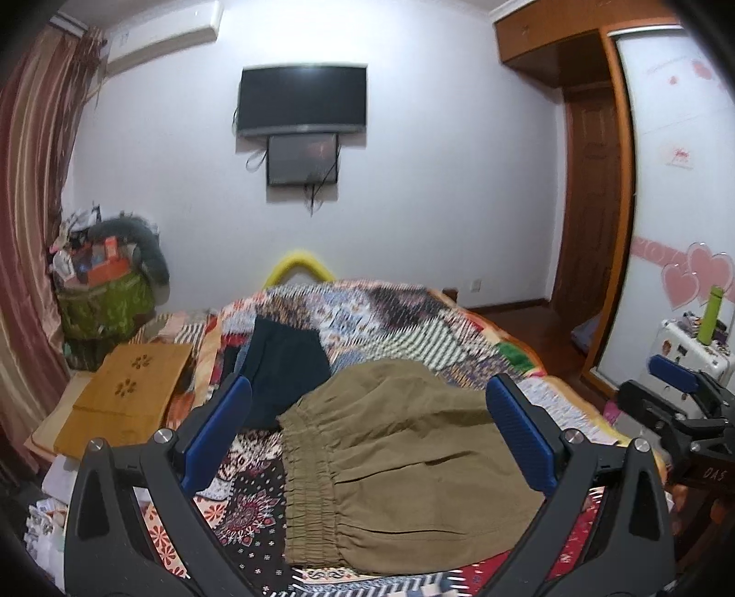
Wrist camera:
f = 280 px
Distance of the gathered elastic waistband seen at (310, 490) from camera < 10 cm?
[A] Yes
[B] No
=> [B] No
How far back from the lens is pixel (477, 329)?
[A] 76 cm
[B] 51 cm
=> [A] 76 cm
Who's farther from the camera here, pixel (414, 106) or the multicoloured patchwork quilt seen at (463, 340)?
[A] pixel (414, 106)
[B] the multicoloured patchwork quilt seen at (463, 340)
=> [A] pixel (414, 106)
